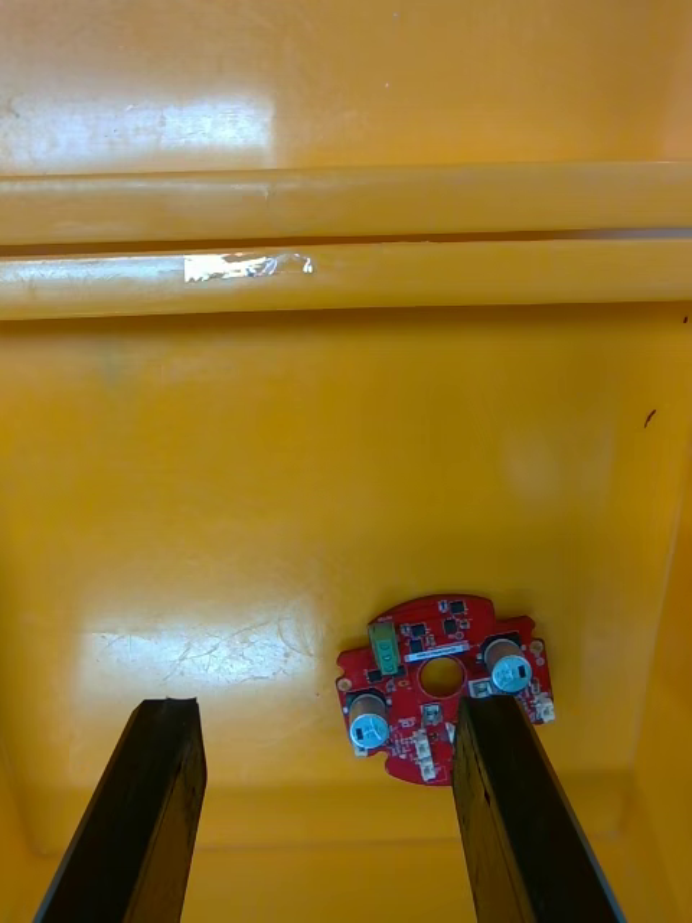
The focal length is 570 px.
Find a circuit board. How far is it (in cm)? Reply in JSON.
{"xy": [417, 731], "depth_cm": 24.8}
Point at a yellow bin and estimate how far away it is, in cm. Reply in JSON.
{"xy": [255, 341], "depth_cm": 20.7}
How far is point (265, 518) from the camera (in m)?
0.228
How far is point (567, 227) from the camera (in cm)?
13.4
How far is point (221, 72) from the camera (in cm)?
18.0
